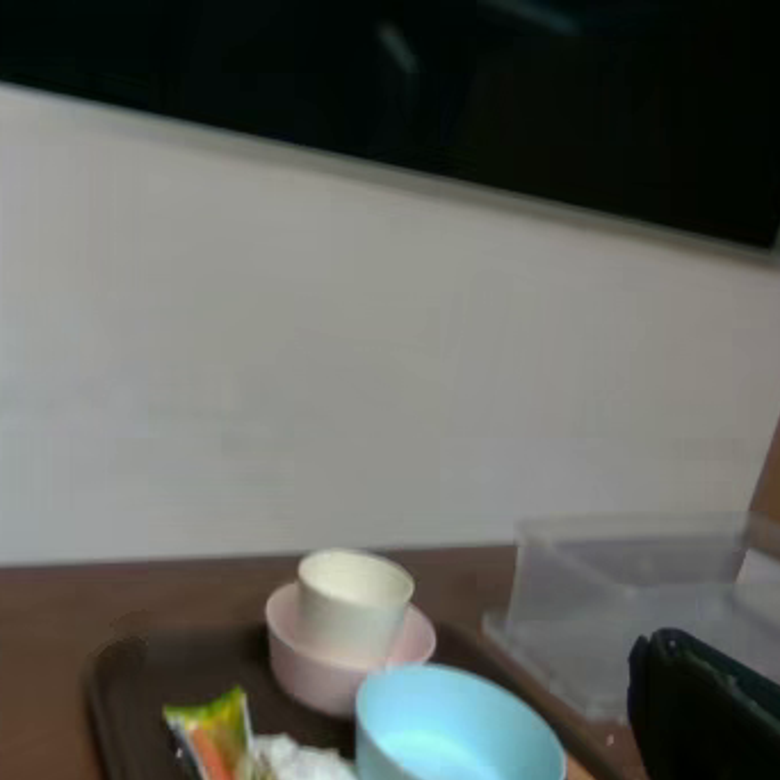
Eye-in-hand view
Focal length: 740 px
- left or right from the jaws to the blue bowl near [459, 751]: Right.
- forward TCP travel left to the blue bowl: 24.8 cm.
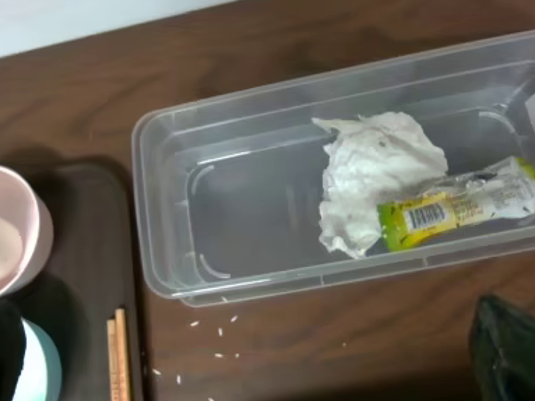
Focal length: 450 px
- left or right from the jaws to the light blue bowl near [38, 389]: Left.
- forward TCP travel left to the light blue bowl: 19.2 cm.
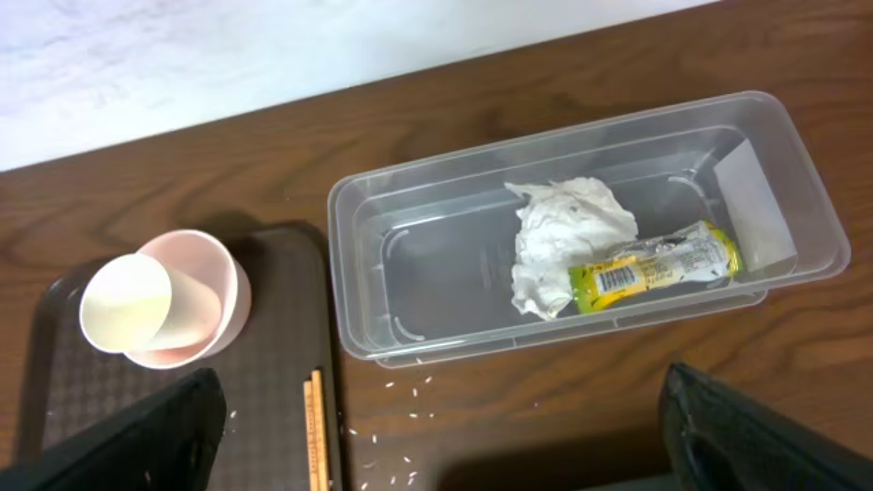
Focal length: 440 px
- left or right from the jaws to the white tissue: Right.
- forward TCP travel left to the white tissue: 26.7 cm.
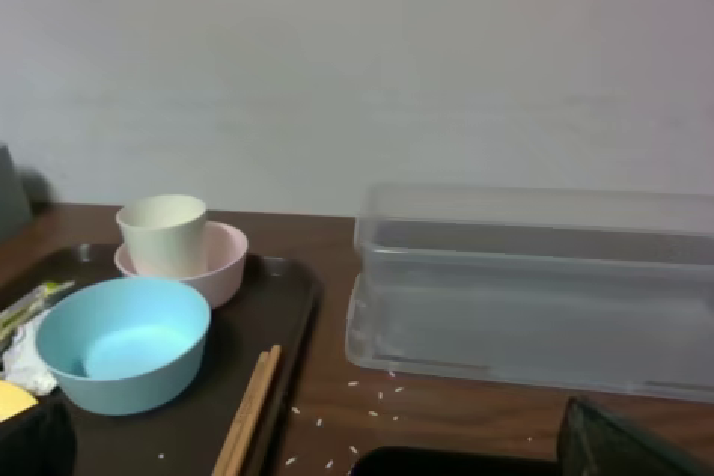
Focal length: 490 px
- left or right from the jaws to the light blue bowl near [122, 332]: Left.
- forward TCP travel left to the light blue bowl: 25.8 cm.
